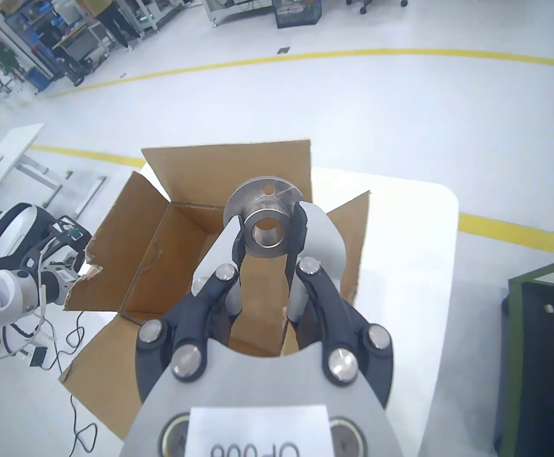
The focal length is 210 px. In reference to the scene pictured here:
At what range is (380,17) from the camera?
1.828 meters

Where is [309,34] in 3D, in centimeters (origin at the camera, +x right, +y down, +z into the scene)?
(41.2, -193.4, 203.4)

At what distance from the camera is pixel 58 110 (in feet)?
10.426

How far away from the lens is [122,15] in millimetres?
3184

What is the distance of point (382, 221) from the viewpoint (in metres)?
0.448

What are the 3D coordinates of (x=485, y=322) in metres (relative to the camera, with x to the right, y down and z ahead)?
(0.869, 0.407, 0.748)

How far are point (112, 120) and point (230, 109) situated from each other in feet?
5.271

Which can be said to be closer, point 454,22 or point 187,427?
point 187,427

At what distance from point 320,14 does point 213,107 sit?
1.612 meters

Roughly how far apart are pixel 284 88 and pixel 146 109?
1.615 metres

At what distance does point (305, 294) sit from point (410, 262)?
1.353 feet

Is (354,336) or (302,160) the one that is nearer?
(354,336)

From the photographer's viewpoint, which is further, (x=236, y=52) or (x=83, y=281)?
(x=236, y=52)

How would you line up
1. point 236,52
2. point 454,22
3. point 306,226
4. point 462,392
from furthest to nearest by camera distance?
point 236,52, point 454,22, point 462,392, point 306,226

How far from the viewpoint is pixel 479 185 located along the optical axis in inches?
38.11

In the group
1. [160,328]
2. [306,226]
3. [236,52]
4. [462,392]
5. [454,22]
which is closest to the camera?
[160,328]

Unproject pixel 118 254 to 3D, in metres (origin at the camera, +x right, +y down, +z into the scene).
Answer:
(-0.252, 0.056, 0.339)

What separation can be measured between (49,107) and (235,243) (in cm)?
561.4

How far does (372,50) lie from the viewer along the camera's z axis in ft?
5.396

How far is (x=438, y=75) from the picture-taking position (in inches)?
52.72

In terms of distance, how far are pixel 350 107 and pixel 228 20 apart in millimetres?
2777

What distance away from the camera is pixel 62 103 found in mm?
3263

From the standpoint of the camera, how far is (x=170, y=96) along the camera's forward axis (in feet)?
7.391
